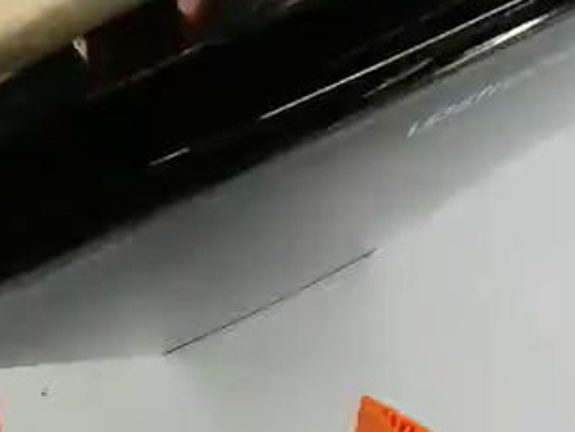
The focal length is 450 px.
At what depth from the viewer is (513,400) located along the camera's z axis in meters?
0.879

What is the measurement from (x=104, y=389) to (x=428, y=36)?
81.6 cm

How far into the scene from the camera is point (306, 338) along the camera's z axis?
84.9 cm

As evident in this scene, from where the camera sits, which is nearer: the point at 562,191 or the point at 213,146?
the point at 213,146

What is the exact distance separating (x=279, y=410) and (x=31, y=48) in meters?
0.810

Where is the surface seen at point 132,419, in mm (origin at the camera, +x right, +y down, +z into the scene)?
(-277, 375, 751)

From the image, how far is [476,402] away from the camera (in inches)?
34.13

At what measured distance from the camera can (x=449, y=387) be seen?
2.845 ft

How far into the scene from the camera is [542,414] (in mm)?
879

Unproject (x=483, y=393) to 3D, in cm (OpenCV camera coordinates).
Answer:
(35.6, 32.9, 87.4)

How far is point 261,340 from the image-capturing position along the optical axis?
833 mm

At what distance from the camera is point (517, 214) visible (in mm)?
990

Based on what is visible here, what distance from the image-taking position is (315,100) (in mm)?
120

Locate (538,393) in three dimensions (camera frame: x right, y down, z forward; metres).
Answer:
(0.452, 0.329, 0.890)

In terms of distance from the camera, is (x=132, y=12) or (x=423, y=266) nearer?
(x=132, y=12)

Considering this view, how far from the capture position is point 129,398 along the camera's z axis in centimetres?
76.2

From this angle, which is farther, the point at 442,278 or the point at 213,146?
the point at 442,278

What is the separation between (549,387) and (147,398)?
28.91 inches

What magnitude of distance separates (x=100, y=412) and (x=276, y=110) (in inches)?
31.90

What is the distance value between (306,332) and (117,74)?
2.613 feet
